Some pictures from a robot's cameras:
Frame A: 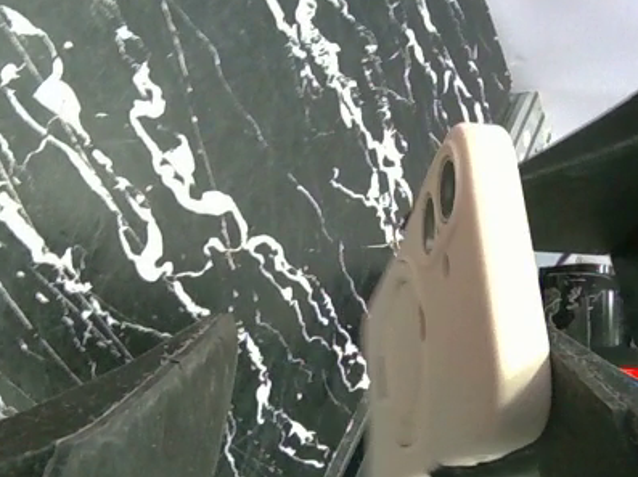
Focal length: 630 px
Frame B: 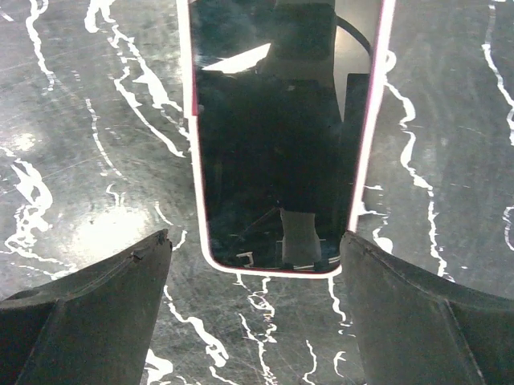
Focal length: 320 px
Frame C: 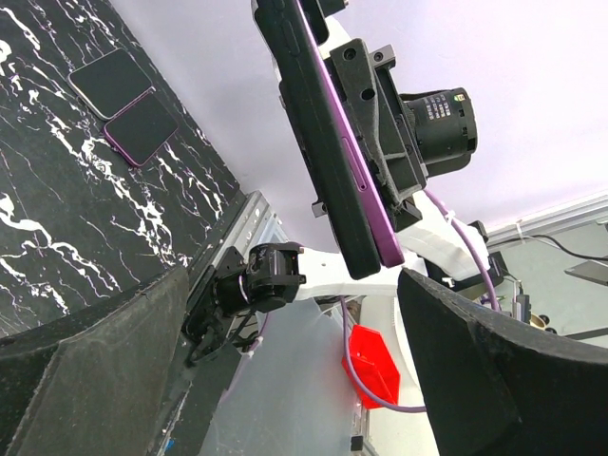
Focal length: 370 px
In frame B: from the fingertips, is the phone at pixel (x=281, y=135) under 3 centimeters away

no

